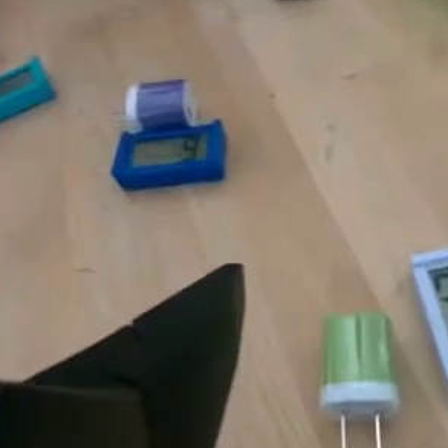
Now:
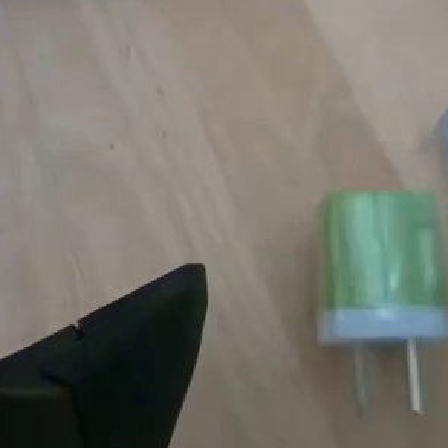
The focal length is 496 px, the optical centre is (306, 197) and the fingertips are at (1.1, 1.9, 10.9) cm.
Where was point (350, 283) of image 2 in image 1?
[336, 368]
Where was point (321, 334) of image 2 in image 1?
[320, 403]
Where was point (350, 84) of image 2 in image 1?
[352, 251]
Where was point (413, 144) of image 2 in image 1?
[393, 289]
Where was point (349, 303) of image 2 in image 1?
[334, 379]
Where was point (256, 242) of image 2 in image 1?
[287, 344]
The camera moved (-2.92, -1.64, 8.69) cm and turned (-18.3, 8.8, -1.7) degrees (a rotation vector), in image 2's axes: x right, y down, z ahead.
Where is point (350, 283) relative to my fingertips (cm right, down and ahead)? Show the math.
Same point in image 1: (336, 368)
Lens distortion: small
Without the rotation = (336, 368) rotated by (18.3, -8.8, 1.7) degrees = (257, 203)
Shift in x = 257 − 350 = -93 px
Pixels from centre = 257 − 306 = -49 px
Depth = (focal length × move right − pixels from centre × move ahead) / shift = (496 × (-2.92) − (-49) × 8.69) / (-93) = (-1448.32 − (-425.81)) / (-93) = -1022.51 / (-93) = 11.0 cm
Right of the camera = (x − centre x) × depth / focal length = (350 − 306) × 11.0 / 496 = 1.0 cm
Down from the camera = (y − centre y) × depth / focal length = (283 − 197) × 11.0 / 496 = 1.9 cm
From the fingertips = (right, down, depth) − fingertips = (1.0, 1.9, 11.0) − (1.1, 1.9, 10.9) = (-0.1, 0.0, 0.1) cm
Between the fingers? yes
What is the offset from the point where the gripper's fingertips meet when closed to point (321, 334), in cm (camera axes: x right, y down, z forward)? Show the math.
Same point in image 1: (320, 403)
Lens distortion: small
Without the rotation = (320, 403) rotated by (18.3, -8.8, 1.7) degrees = (241, 234)
Shift in y = 234 − 334 = -100 px
Pixels from centre = 234 − 197 = 37 px
Depth = (focal length × move down − pixels from centre × move ahead) / shift = (496 × (-1.64) − 37 × 8.69) / (-100) = (-813.44 − 321.53) / (-100) = -1134.97 / (-100) = 11.3 cm
Right of the camera = (x − centre x) × depth / focal length = (321 − 306) × 11.3 / 496 = 0.3 cm
Down from the camera = (y − centre y) × depth / focal length = (334 − 197) × 11.3 / 496 = 3.1 cm
From the fingertips = (right, down, depth) − fingertips = (0.3, 3.1, 11.3) − (1.1, 1.9, 10.9) = (-0.8, 1.2, 0.4) cm
Between the fingers? maybe
